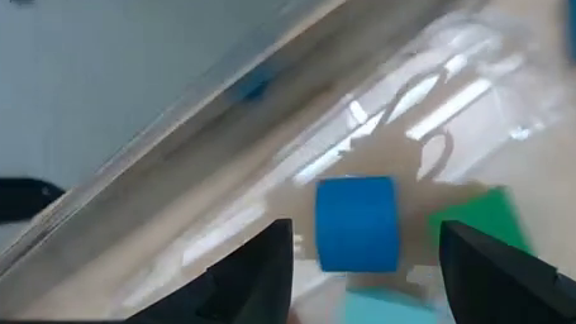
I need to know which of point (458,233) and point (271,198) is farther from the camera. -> point (271,198)
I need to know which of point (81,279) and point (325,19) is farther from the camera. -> point (81,279)
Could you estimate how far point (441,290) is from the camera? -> 0.164m
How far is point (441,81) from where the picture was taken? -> 0.165m
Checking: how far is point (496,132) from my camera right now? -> 0.161m
